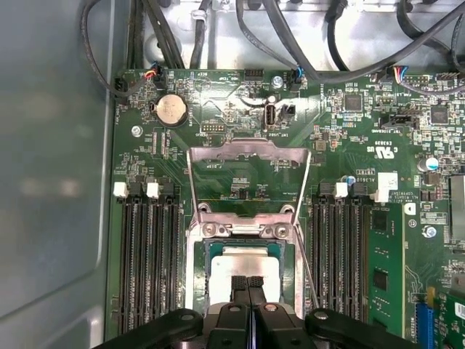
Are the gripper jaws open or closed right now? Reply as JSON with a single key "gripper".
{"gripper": "closed"}
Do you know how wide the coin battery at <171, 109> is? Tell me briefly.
My estimate is 2.4 centimetres.
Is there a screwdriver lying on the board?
No, there's no screwdriver on the board.
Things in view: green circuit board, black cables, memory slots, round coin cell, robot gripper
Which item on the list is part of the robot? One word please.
Gripper
